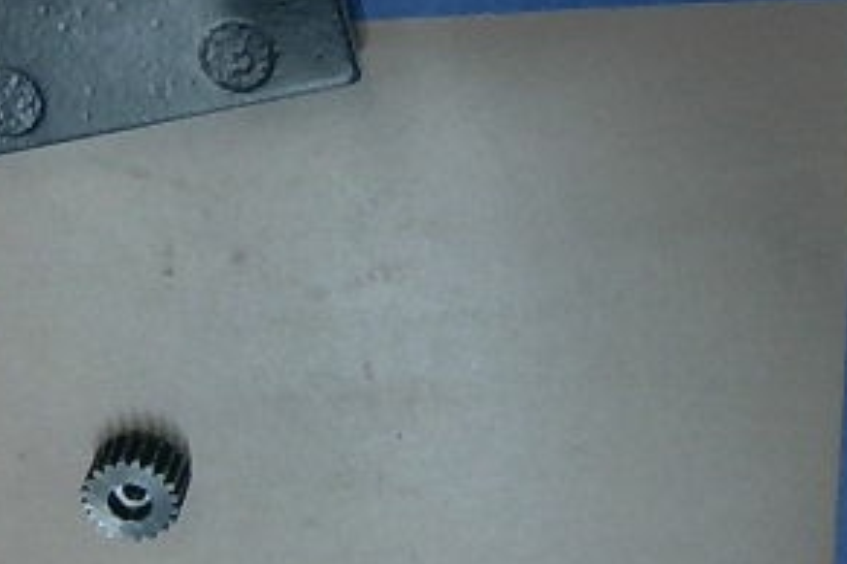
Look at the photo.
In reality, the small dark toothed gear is 2.2 cm wide.
